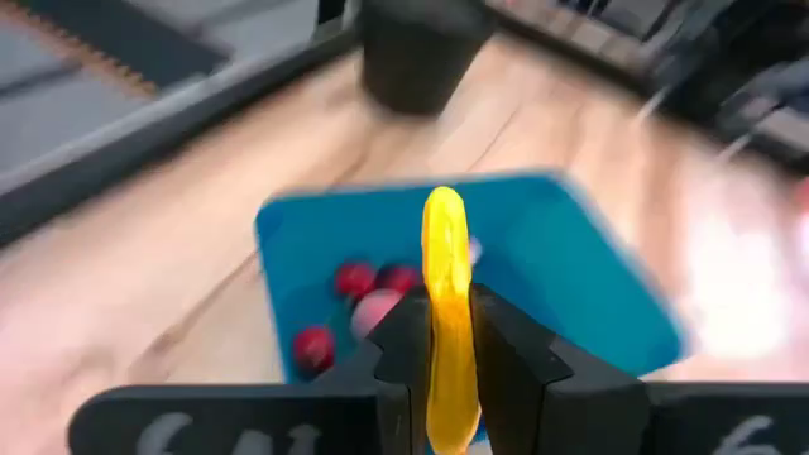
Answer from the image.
Q1. how far away is the pink ball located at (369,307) from the gripper's fingertips in x, y and z? use cm and camera axes x right, y down, z forward, measuring from the fingertips.
A1. -3.0, 1.9, 9.6

